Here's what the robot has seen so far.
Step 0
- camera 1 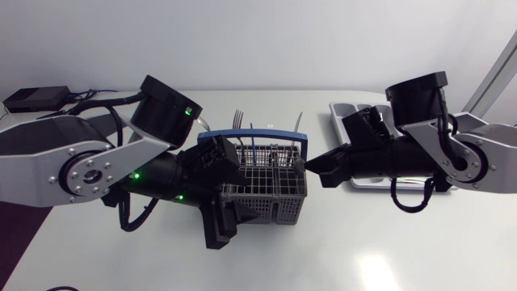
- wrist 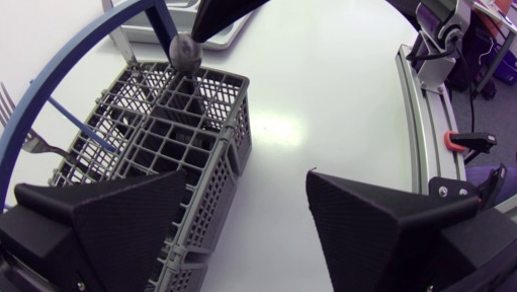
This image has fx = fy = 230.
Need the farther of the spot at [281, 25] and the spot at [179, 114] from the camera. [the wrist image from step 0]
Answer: the spot at [281, 25]
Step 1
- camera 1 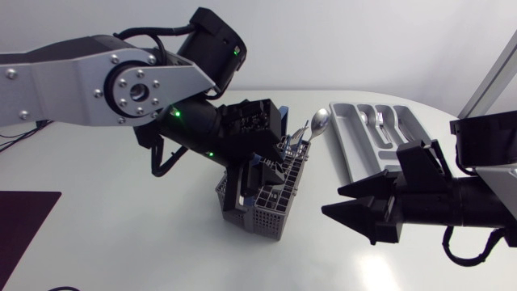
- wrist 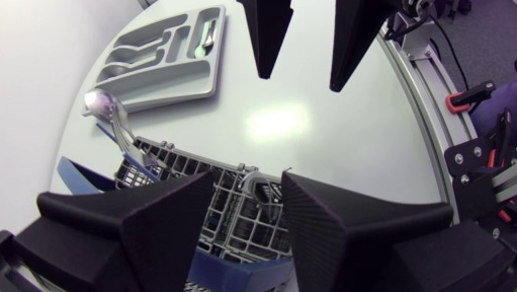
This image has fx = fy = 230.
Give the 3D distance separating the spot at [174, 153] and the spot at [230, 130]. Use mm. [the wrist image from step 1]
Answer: 150 mm
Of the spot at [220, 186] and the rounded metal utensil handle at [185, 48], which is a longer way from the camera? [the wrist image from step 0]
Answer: the spot at [220, 186]
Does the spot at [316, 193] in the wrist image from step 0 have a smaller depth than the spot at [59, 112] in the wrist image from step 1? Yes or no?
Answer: yes
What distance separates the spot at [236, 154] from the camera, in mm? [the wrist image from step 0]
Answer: 229 mm
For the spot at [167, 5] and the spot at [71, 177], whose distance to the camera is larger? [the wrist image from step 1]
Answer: the spot at [167, 5]
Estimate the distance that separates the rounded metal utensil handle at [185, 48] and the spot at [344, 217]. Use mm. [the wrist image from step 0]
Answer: 171 mm
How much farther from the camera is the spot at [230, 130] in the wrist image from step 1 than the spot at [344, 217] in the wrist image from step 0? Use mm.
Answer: 307 mm
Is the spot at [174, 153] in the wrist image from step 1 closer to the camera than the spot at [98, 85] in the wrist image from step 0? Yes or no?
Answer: yes
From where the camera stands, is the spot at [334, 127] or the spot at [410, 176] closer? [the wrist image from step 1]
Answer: the spot at [410, 176]
